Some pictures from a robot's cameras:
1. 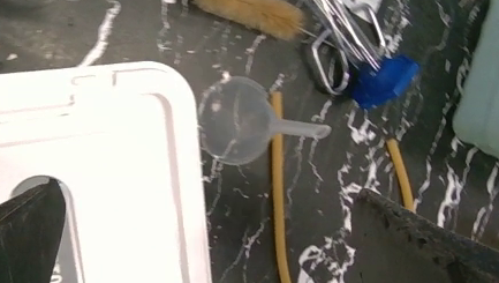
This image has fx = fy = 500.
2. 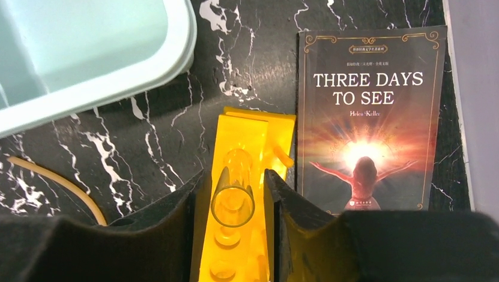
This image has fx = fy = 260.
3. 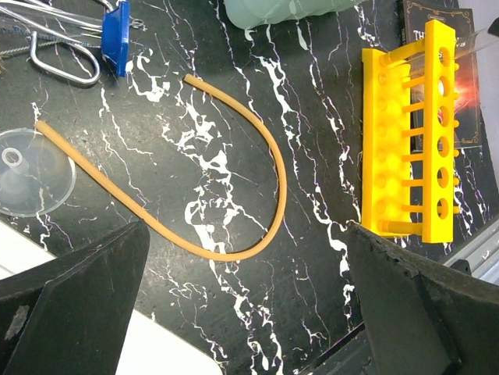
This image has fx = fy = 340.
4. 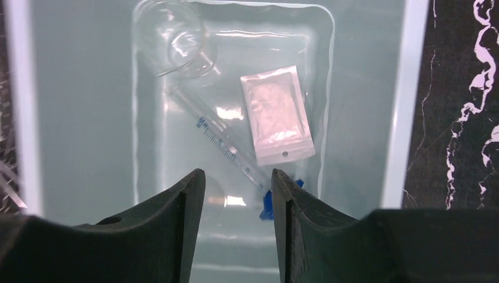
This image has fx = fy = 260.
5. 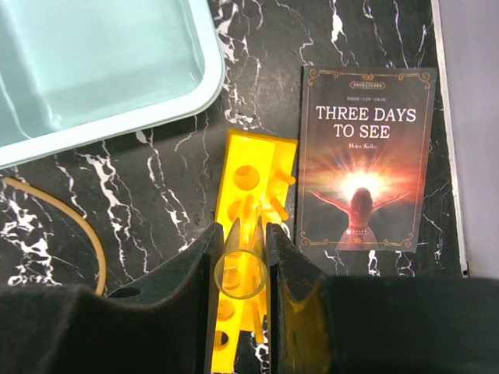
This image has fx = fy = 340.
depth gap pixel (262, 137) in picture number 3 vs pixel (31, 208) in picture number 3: 10 cm
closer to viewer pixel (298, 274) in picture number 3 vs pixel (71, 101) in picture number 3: pixel (71, 101) in picture number 3
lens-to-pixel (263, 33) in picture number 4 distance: 26 cm
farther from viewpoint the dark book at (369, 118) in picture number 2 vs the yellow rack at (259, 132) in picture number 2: the dark book
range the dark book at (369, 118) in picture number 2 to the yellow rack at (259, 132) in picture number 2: 15 cm
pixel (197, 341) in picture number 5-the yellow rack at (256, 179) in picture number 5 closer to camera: pixel (197, 341) in picture number 5
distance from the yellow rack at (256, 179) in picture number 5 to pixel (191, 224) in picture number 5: 13 cm
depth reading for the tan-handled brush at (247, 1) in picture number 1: 33 cm
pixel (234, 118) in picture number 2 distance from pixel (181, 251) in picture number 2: 12 cm
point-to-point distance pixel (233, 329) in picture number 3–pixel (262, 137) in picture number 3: 19 cm
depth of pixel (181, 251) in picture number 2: 8 cm
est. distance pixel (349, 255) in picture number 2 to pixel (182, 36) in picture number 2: 13 cm
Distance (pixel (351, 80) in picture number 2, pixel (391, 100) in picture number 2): 5 cm
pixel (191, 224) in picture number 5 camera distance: 39 cm
